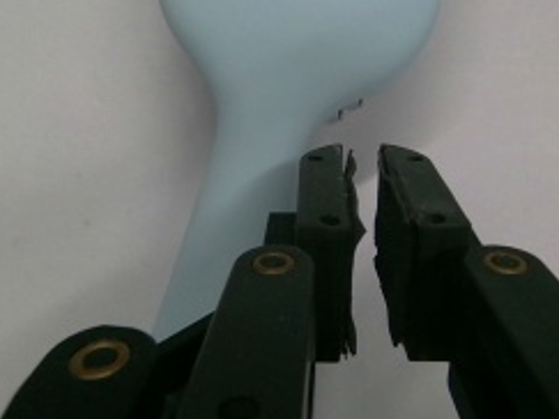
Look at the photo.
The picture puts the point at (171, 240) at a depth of 13.6 cm.
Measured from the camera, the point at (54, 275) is 13.2 cm away.
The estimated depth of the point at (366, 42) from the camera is 11.5 cm.
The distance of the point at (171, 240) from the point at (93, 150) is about 3.4 cm.
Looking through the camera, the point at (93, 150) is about 14.2 cm away.
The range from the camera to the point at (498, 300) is 6.4 cm.
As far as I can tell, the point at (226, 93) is 11.5 cm from the camera.
